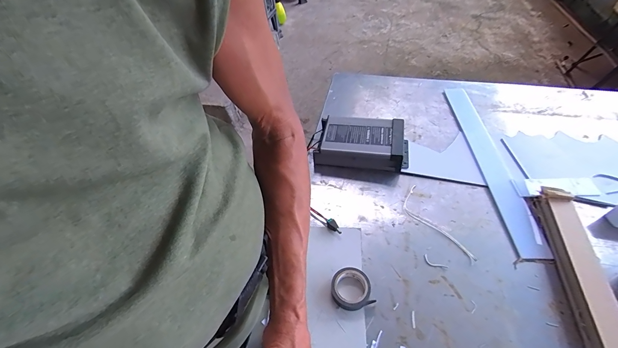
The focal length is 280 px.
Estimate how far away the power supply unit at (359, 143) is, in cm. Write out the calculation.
Edge pixels: (313, 152), (403, 155)
Physical size: about 19.0 cm
Size in the image = sqrt((403 - 313)^2 + (155 - 152)^2) = 90 px
Depth = focal length * physical size / size in the image = 280 * 19.0 / 90 = 59.1 cm
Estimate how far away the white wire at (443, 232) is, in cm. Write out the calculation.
Edge pixels: (409, 189), (472, 265)
Physical size: about 17.2 cm
Size in the image = sqrt((472 - 409)^2 + (265 - 189)^2) = 99 px
Depth = focal length * physical size / size in the image = 280 * 17.2 / 99 = 48.6 cm
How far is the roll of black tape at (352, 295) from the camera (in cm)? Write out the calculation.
Edge pixels: (330, 288), (371, 288)
Physical size: about 6.0 cm
Size in the image = 371 - 330 = 41 px
Depth = focal length * physical size / size in the image = 280 * 6.0 / 41 = 41.0 cm
